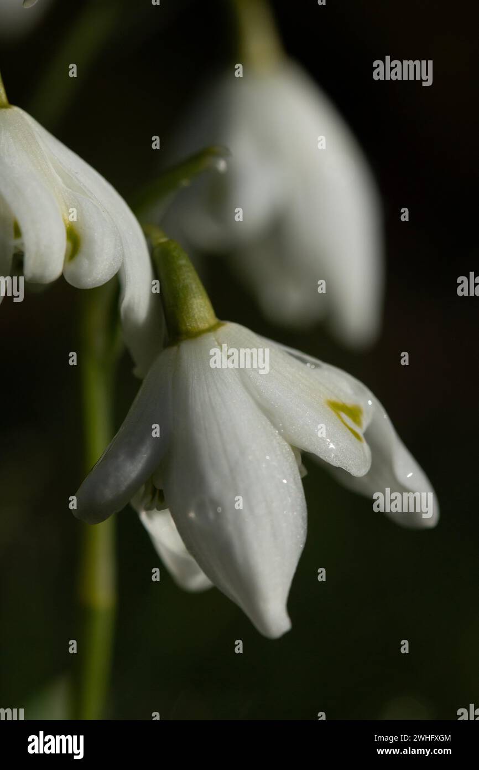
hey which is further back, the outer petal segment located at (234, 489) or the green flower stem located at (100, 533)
green flower stem

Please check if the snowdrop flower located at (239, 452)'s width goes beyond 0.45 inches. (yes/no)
Yes.

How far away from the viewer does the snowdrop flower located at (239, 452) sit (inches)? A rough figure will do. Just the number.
4

